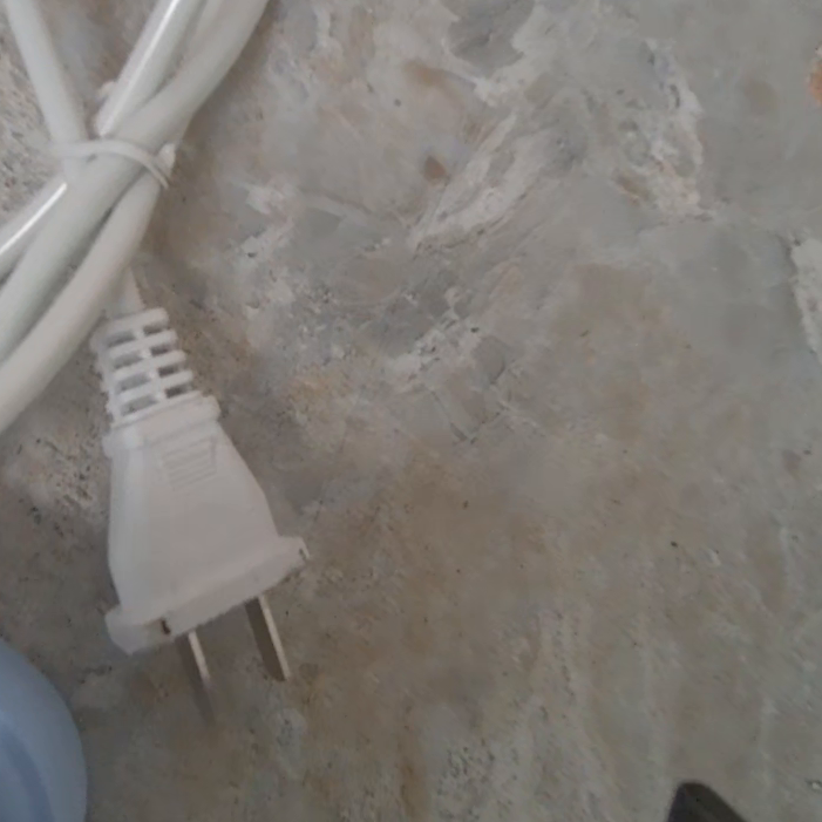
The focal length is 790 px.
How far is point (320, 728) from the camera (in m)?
0.136
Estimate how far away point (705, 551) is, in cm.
15.0
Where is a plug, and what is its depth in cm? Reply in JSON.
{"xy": [194, 549], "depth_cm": 11.6}
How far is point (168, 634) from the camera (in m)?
0.113
